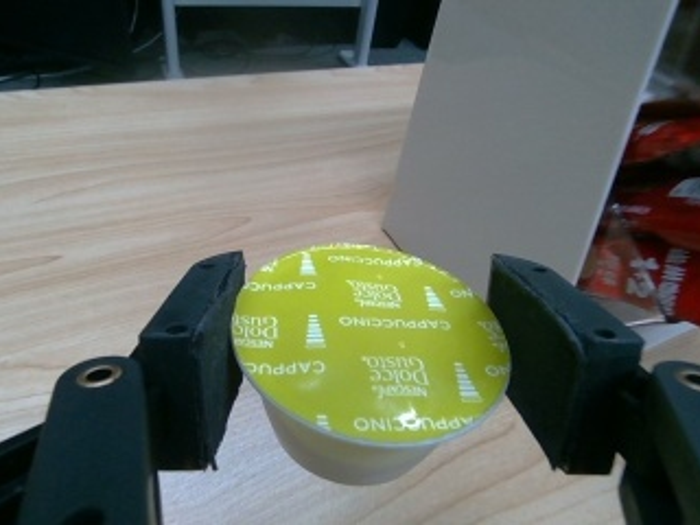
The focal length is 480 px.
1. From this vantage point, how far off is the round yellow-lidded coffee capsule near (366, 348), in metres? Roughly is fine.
roughly 0.07 metres
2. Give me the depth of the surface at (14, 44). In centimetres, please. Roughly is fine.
roughly 140 centimetres
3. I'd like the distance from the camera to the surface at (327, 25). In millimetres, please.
roughly 1999 millimetres
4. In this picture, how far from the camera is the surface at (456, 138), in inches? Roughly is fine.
roughly 8 inches
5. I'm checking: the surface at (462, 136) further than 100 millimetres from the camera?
yes
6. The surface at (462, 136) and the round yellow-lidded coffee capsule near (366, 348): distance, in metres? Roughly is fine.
roughly 0.15 metres
